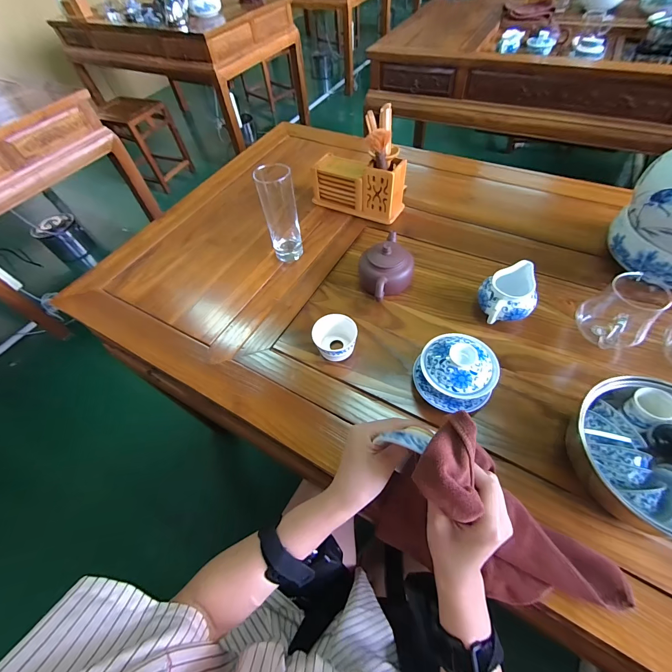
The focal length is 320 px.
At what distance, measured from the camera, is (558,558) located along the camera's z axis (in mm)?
318

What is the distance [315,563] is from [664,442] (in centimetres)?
38.5

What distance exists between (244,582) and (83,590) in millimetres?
142

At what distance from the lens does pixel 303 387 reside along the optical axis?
0.472m

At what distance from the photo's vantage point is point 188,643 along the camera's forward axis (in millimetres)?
277

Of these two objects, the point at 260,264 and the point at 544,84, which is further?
the point at 544,84

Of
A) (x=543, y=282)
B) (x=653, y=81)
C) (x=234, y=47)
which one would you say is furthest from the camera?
(x=234, y=47)

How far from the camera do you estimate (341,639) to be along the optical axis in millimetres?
423

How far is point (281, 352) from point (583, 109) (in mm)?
1538

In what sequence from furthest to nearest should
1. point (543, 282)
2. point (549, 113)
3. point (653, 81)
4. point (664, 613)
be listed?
1. point (549, 113)
2. point (653, 81)
3. point (543, 282)
4. point (664, 613)

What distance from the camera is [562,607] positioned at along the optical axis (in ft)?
1.032

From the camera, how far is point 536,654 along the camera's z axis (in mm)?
935

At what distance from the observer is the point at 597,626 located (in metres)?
0.306

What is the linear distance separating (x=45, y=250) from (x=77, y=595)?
250.7cm

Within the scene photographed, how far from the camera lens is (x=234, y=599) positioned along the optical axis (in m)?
0.324

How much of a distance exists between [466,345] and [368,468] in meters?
0.195

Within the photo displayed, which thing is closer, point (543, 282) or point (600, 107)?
point (543, 282)

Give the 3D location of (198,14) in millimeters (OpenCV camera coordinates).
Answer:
(-847, -1979, 1945)

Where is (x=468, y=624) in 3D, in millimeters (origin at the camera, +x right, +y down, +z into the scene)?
(126, 274, 300)

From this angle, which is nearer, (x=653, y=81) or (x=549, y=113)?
(x=653, y=81)

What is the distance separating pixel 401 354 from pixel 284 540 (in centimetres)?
28.5

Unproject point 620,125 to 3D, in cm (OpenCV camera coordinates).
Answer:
(105.7, -78.0, 117.3)

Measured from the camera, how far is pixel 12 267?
1.817m
